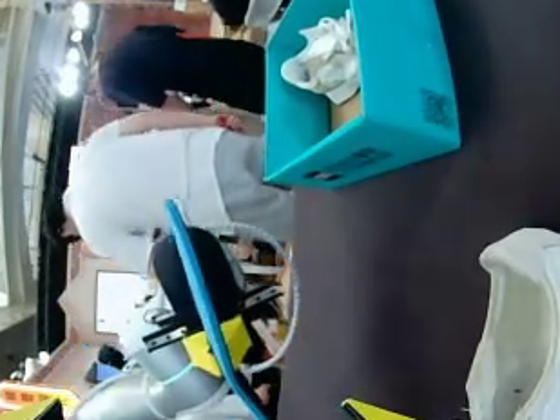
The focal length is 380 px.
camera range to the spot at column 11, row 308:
559.4 centimeters
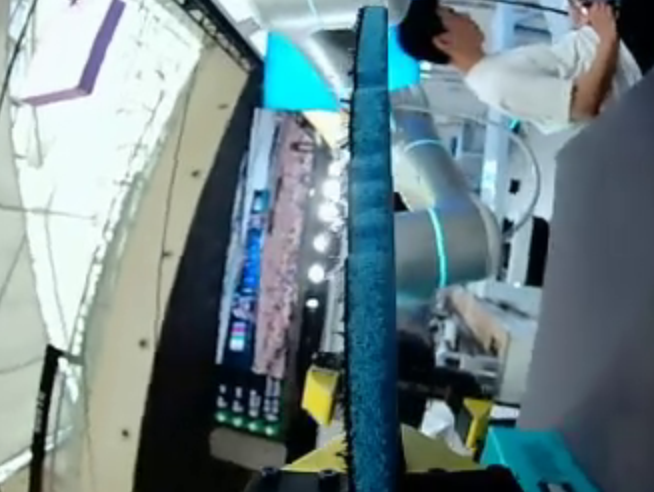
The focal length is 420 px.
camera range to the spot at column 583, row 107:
99.0 centimeters
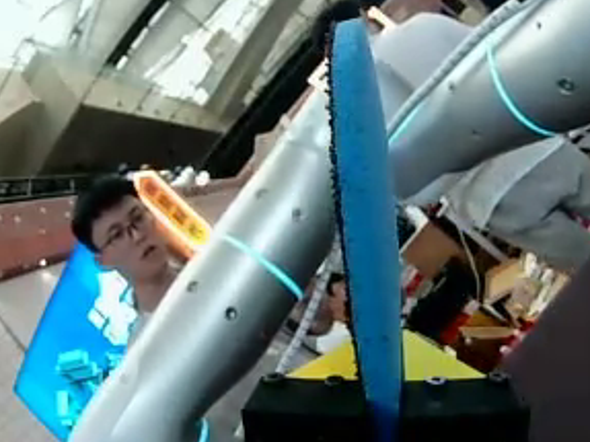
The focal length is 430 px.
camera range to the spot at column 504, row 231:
121.1 centimeters
